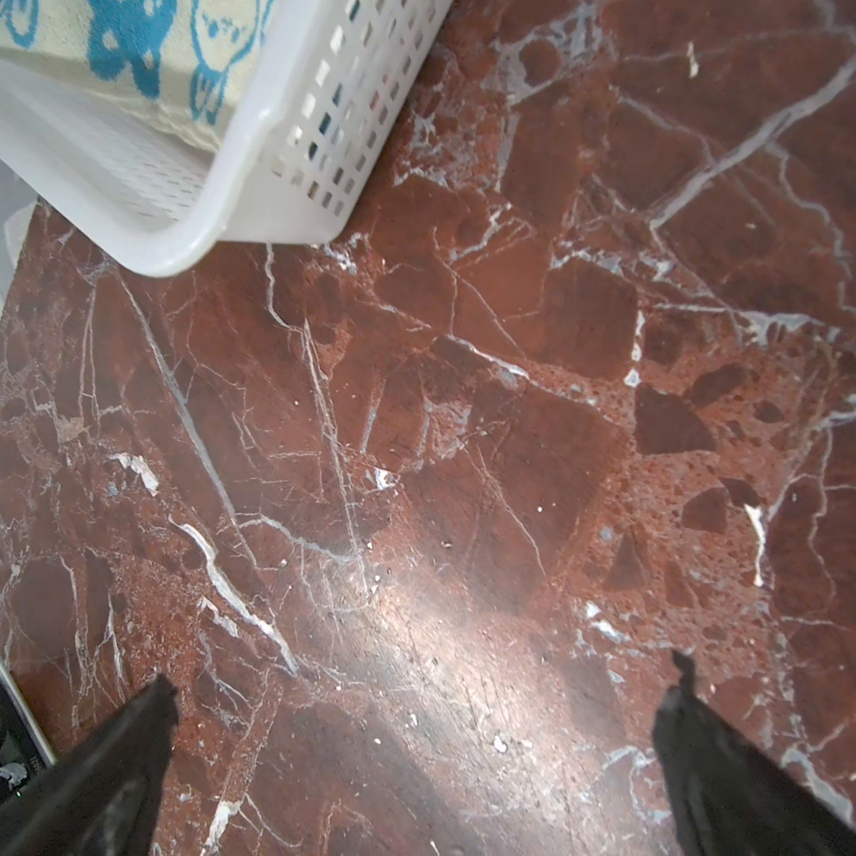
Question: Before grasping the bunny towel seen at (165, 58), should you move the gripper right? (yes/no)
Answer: No

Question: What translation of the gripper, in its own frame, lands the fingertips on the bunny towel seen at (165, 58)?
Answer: 4.9 inches left, 5.4 inches up, 9.9 inches forward

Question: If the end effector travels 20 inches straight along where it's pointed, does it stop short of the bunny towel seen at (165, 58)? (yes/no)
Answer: No

